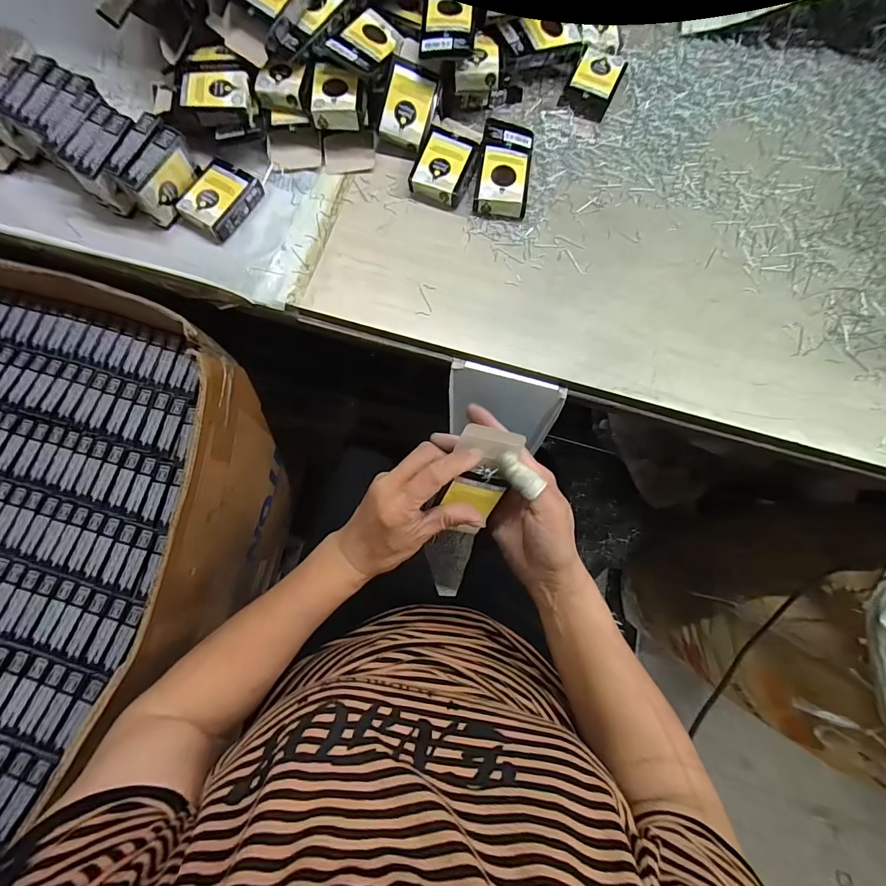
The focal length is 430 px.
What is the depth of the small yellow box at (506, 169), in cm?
45.3
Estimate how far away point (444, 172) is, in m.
0.445
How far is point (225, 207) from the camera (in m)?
0.430
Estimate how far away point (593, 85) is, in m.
0.471
